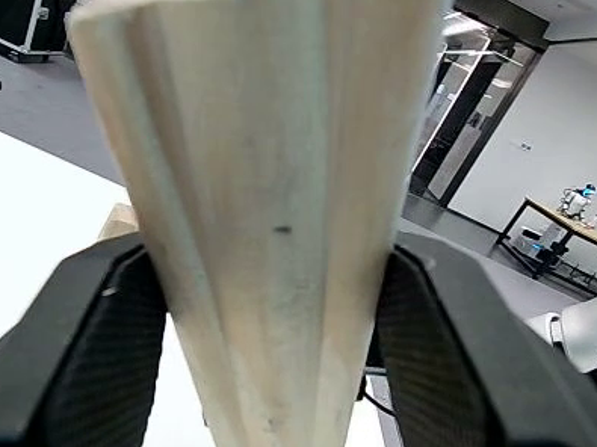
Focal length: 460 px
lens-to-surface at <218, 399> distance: 10.4 cm.
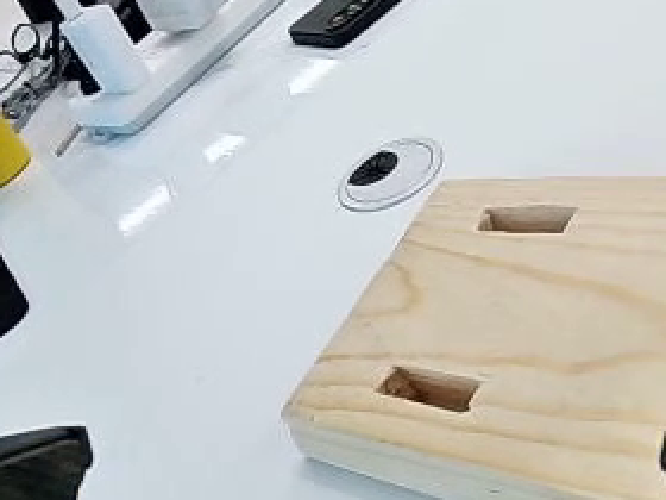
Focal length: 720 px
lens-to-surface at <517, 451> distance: 19.4 cm.
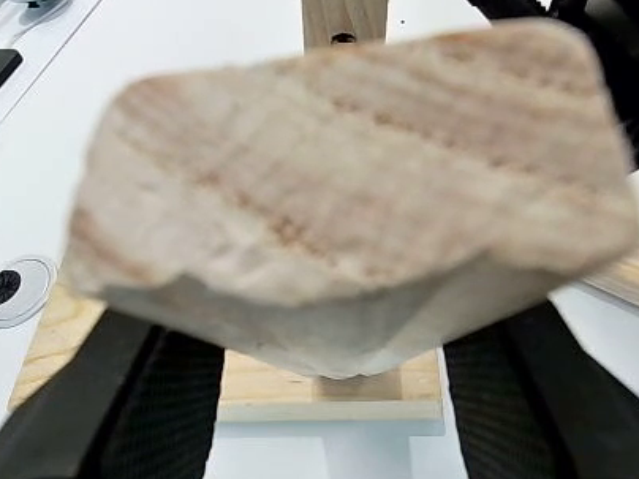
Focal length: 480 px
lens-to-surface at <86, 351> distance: 6.5 cm.
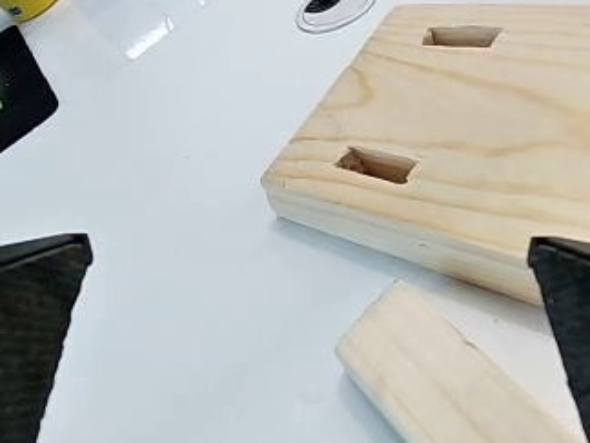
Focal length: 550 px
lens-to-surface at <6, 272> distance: 7.2 cm.
